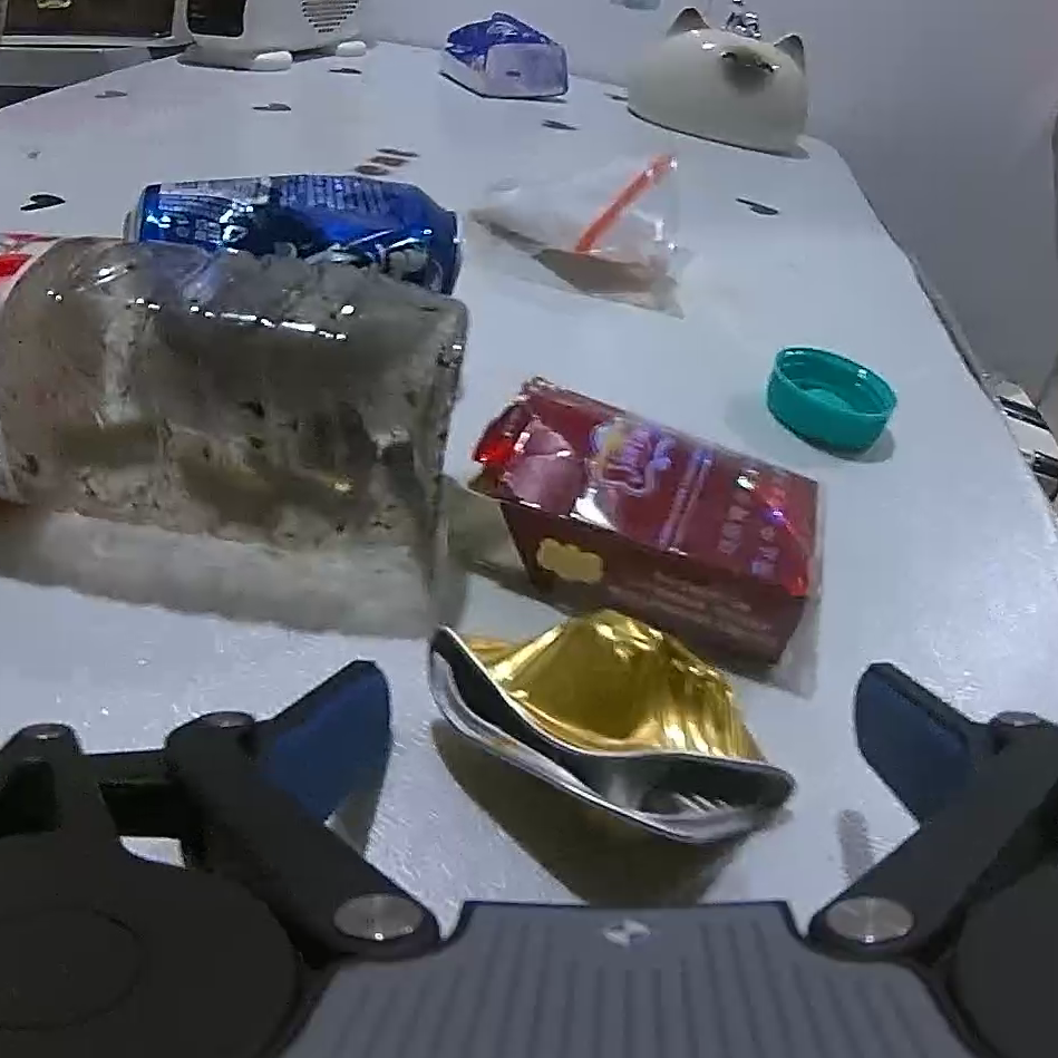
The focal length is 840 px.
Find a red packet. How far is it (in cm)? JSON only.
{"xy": [660, 516], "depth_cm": 19.5}
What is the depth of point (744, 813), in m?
0.15
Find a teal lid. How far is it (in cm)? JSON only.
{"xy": [833, 399], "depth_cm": 31.2}
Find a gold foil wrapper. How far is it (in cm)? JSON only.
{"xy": [615, 717], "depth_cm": 15.0}
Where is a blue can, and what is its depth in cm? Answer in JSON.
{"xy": [303, 226], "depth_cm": 22.5}
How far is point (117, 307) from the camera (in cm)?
15.4
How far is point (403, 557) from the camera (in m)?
0.20
